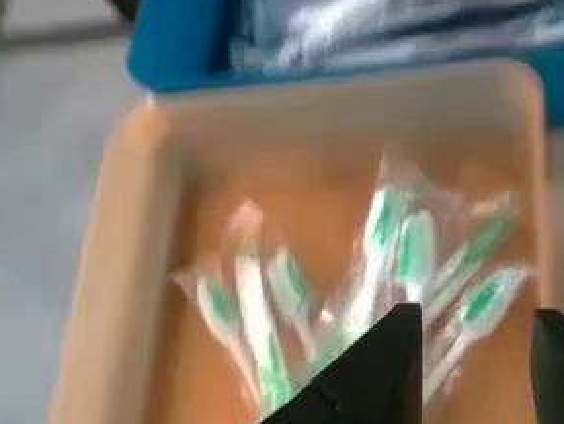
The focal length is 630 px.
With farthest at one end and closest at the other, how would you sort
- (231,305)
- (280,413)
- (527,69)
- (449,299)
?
(231,305), (449,299), (527,69), (280,413)

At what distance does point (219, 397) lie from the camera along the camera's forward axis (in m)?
0.296

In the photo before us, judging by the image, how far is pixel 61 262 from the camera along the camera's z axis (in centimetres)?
154.4

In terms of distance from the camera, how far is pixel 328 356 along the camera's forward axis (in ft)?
0.891

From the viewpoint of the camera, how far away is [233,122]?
0.305m

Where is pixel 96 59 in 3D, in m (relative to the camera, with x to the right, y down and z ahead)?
(-0.457, -0.387, 1.764)

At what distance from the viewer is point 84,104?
67.52 inches

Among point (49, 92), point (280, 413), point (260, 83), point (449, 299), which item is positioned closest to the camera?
point (280, 413)

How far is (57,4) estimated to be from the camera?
191.3 cm

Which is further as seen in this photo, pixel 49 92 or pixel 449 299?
pixel 49 92

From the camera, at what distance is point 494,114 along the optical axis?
252 mm

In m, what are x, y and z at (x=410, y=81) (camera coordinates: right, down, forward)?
(0.052, -0.052, 0.250)

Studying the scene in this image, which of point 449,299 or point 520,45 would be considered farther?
point 520,45

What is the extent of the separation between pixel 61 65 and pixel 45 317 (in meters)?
0.683

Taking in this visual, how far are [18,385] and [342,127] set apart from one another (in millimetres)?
1363

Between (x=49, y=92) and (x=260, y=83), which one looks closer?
(x=260, y=83)

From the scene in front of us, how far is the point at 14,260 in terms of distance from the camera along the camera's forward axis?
1603 millimetres

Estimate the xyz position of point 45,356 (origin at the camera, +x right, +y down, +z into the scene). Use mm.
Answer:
(-486, 308, 1459)

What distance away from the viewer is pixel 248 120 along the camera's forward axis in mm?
300

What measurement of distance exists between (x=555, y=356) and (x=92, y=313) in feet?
0.763

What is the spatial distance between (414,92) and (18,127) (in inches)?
66.20

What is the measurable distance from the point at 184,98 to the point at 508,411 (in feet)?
0.633

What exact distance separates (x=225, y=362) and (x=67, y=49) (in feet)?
5.519
